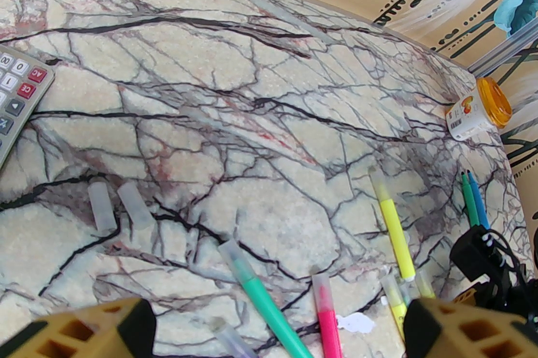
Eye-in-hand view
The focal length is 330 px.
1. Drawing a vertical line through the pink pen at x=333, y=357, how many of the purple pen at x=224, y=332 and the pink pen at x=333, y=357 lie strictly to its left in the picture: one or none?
one
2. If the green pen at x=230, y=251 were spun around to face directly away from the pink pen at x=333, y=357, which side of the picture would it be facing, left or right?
left
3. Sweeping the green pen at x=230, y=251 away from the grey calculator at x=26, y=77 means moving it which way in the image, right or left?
right
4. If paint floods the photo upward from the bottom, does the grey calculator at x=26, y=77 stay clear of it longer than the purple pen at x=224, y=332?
yes
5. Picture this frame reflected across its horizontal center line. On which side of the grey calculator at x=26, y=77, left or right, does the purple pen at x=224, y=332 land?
right
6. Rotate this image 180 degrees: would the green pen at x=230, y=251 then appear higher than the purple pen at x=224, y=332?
no
